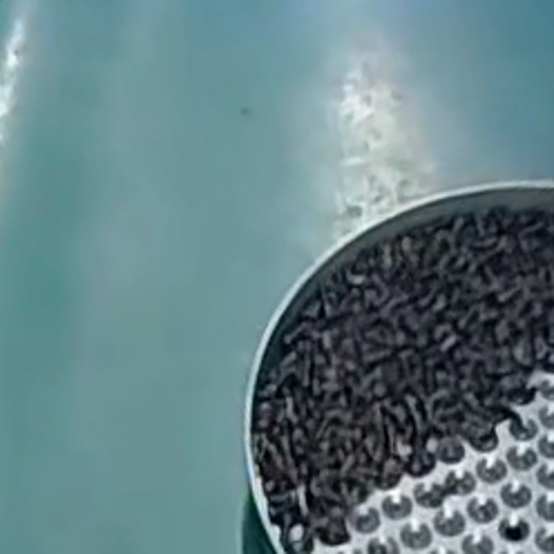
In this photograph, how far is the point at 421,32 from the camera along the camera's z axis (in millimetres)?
359

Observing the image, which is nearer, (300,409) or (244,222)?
(300,409)

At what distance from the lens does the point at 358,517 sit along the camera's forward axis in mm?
260

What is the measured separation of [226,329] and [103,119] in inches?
2.71

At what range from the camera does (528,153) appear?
33.3cm

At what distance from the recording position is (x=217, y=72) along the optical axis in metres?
0.350

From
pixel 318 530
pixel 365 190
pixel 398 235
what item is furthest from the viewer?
pixel 365 190

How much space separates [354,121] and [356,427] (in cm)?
9.8

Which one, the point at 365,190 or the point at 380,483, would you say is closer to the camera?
the point at 380,483

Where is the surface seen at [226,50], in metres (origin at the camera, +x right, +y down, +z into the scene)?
(-0.013, -0.058, 0.356)

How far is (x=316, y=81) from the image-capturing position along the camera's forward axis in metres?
0.349

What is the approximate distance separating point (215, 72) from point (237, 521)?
0.411ft

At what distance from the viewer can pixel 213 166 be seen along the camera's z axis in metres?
0.331

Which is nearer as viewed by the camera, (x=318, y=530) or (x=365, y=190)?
(x=318, y=530)

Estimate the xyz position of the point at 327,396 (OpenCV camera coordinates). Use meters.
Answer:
(0.010, 0.023, 0.271)

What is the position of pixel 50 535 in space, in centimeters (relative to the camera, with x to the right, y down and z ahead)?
(-4.2, 4.8, 26.9)

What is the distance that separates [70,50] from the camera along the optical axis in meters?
0.352

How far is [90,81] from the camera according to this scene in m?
0.346

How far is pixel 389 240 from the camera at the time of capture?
11.53 inches

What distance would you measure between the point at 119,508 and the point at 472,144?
0.408 feet

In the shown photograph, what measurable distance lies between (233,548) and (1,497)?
0.045 m

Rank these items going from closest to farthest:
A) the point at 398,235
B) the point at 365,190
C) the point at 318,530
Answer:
the point at 318,530 < the point at 398,235 < the point at 365,190

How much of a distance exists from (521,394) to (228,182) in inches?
3.62
